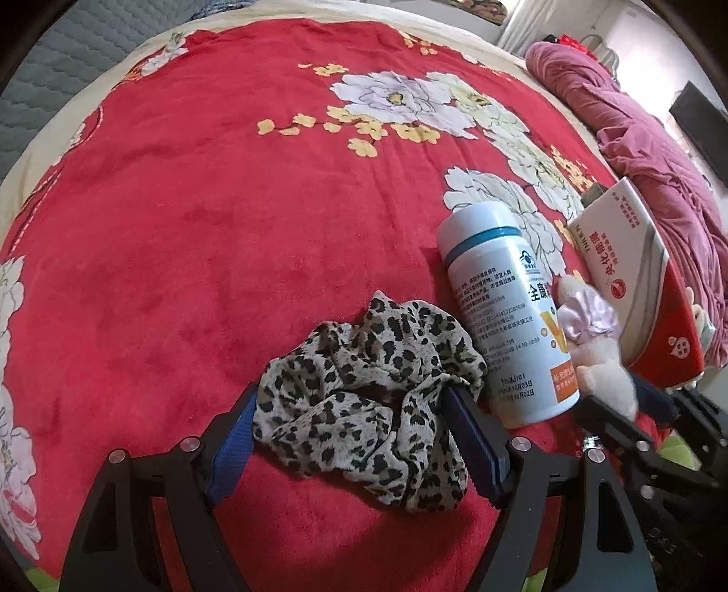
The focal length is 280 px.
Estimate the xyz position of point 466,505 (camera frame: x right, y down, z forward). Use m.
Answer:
(0.050, 0.090, 0.101)

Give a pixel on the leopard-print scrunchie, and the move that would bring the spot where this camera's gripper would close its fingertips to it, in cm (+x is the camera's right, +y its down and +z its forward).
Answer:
(364,396), offset (0.2, -0.3, -3.0)

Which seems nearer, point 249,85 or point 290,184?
point 290,184

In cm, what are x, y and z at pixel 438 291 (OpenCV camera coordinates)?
(4.1, -1.0, 14.1)

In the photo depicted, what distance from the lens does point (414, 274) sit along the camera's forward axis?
142 millimetres

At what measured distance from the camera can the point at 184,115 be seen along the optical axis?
166 mm

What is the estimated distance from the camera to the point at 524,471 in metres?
0.06

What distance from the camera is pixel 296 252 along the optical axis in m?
0.13

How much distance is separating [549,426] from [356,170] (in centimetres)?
19.5

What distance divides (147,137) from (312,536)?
0.951 ft

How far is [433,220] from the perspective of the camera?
0.533 feet

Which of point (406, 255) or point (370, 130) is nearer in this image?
point (406, 255)

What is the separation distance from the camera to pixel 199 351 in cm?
10.5

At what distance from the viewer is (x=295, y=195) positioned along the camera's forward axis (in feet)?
0.48

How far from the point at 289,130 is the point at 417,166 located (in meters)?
0.10

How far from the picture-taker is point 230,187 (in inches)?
5.53

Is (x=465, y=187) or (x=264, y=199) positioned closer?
(x=264, y=199)

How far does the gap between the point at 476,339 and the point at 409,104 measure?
26.2 centimetres
